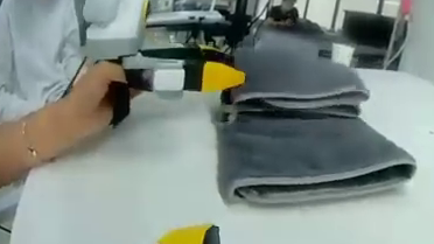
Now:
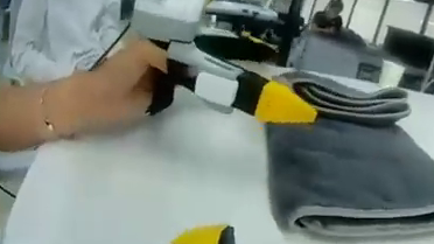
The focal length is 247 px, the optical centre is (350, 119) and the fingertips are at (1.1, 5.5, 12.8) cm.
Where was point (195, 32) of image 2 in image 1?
[139, 45]
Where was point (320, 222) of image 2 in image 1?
[256, 191]
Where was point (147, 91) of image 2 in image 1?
[109, 106]
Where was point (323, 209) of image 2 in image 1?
[257, 179]
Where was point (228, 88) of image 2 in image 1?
[178, 76]
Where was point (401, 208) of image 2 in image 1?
[329, 173]
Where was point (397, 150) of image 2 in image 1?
[337, 122]
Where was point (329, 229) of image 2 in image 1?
[265, 197]
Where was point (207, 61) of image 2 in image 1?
[158, 62]
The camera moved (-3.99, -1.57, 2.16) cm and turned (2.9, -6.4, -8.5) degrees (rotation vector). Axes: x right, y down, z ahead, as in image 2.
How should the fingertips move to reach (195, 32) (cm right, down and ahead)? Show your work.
Match in image 1: (139, 45)
Lens distortion: too large to triangulate
Estimated depth: about 15.9 cm
Right of the camera: about -12.3 cm
Down from the camera: about -6.9 cm
Offset = (right, down, depth) - fingertips = (-12.3, -6.9, 15.9) - (1.1, 5.5, 12.8) = (-13.4, -12.4, 3.1) cm
If I closed now, would that point be between the fingertips? no
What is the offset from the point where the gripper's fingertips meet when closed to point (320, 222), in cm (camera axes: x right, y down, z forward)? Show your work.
Match in image 1: (256, 191)
Lens distortion: too large to triangulate
Estimated depth: about 16.3 cm
Right of the camera: about -2.1 cm
Down from the camera: about 7.3 cm
Offset = (right, down, depth) - fingertips = (-2.1, 7.3, 16.3) - (1.1, 5.5, 12.8) = (-3.2, 1.8, 3.5) cm
If I closed now, would that point be between the fingertips? no
